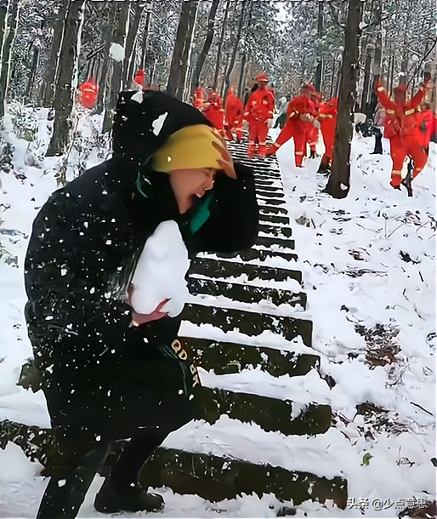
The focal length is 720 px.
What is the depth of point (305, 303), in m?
2.88
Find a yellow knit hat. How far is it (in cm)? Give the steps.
Location: (189, 150)
Opposite edges: (153, 161), (220, 140)
Apparent span = sqrt((220 - 153)^2 + (161 - 140)^2) = 70 px
True span: about 21.7 cm
Depth = focal length * true span / apparent span = 720 * 21.7 / 70 = 223.2 cm
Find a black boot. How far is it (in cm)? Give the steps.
Location: (128, 478)
Opposite edges: (114, 513), (150, 430)
Apparent span = sqrt((150 - 114)^2 + (513 - 430)^2) = 90 px
True span: about 29.9 cm
Depth = focal length * true span / apparent span = 720 * 29.9 / 90 = 239.2 cm
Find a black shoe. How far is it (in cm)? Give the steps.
Location: (127, 501)
Opposite edges: (94, 499), (163, 503)
Apparent span = sqrt((163 - 94)^2 + (503 - 499)^2) = 69 px
True span: about 22.8 cm
Depth = focal length * true span / apparent span = 720 * 22.8 / 69 = 237.9 cm
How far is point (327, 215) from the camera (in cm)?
289.5
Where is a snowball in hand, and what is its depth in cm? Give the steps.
Location: (161, 272)
Opposite edges: (150, 312), (171, 220)
Apparent span = sqrt((171 - 150)^2 + (312 - 220)^2) = 94 px
True span: about 29.6 cm
Depth = focal length * true span / apparent span = 720 * 29.6 / 94 = 226.7 cm
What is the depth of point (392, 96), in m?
3.03
